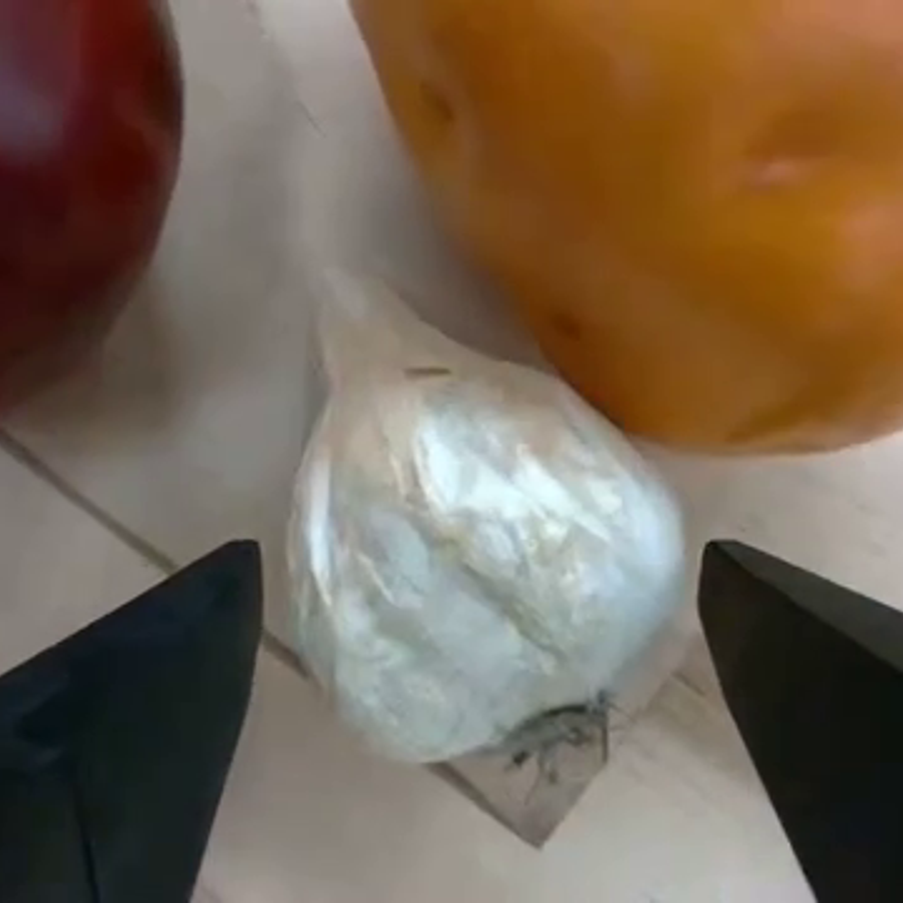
Which half of a mirrored copy of this photo contains the orange-yellow tomato near [748, 179], left or right? Answer: left
Would swinging the camera right bring the orange-yellow tomato near [748, 179] closer to the middle of the image? Answer: yes
